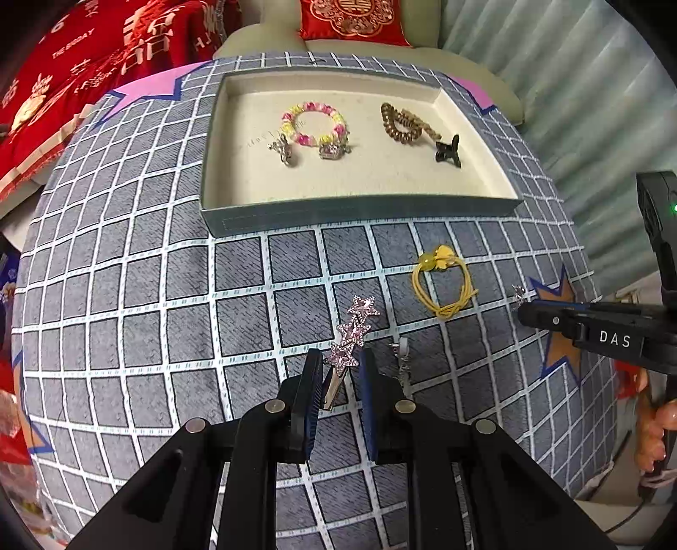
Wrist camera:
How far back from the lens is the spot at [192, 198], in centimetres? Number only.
17.4

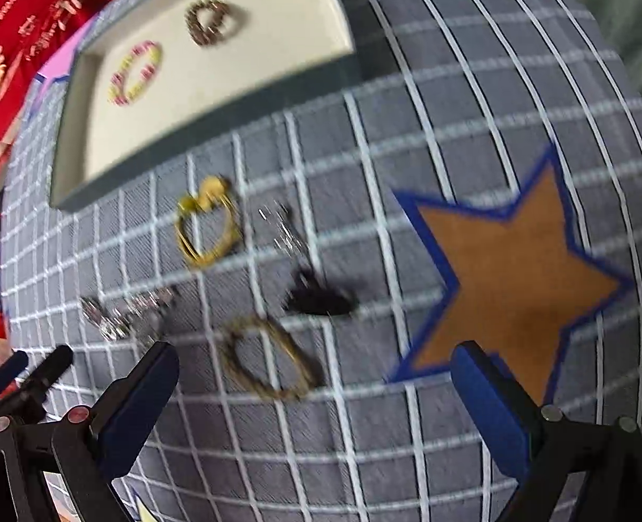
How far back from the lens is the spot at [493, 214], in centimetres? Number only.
15.3

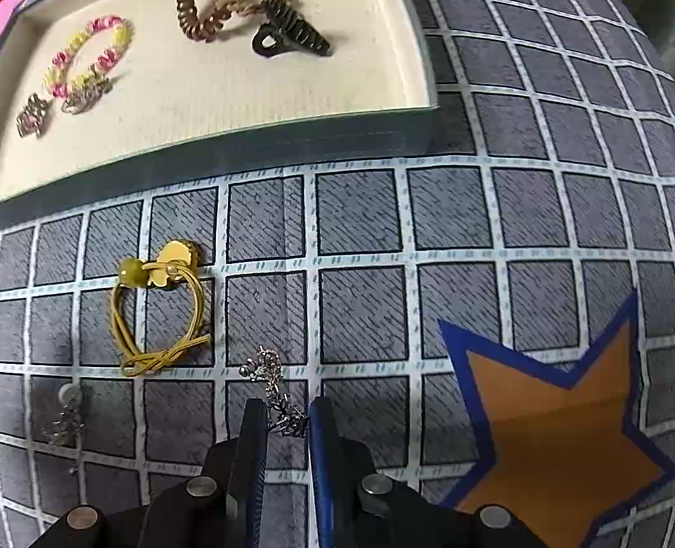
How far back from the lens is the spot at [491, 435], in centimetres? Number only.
13.6

